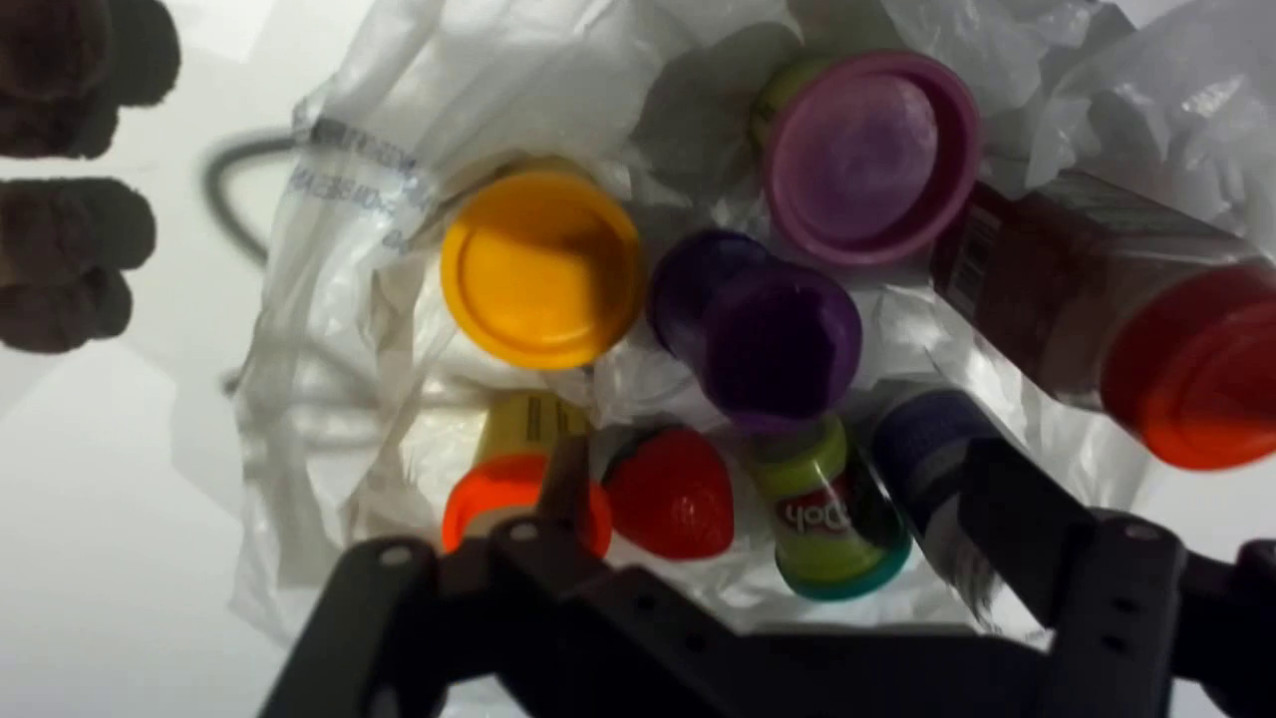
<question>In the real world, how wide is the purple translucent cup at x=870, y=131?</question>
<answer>5.1 cm</answer>
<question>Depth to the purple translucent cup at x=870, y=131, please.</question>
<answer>17.3 cm</answer>
